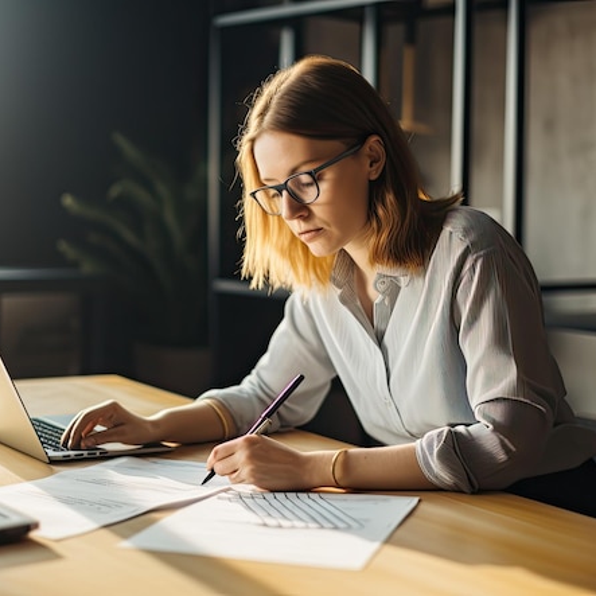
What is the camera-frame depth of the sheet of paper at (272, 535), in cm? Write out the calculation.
Edges: (125, 544), (418, 499)
Actual size parallel to the image plane ≈ 34.8 cm
Size in pixels = √((418 − 125)² + (544 − 499)²) = 296 px
Focal length ≈ 1080 px
Depth = focal length × actual size ÷ size in pixels = 1080 × 34.8 ÷ 296 = 127.0 cm
